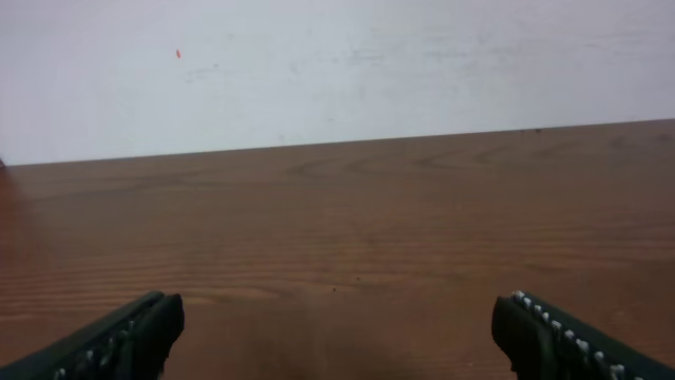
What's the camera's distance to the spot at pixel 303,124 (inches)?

22.2 in.

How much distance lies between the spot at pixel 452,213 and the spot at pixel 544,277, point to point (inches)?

4.7 in.

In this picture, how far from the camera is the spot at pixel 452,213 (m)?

0.412 m.

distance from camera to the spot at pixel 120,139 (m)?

0.559 m.

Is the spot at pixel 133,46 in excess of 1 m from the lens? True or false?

False.

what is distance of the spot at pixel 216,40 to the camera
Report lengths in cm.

49.4 cm.

